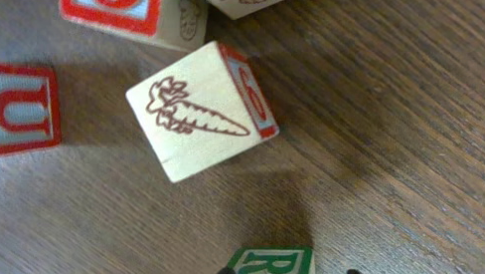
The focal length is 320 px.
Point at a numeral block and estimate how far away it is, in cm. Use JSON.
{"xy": [199, 104], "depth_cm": 8.8}
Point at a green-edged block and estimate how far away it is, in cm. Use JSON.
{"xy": [267, 267], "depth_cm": 10.9}
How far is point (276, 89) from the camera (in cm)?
11.6
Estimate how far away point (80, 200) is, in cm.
13.6
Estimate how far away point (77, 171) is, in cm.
13.4
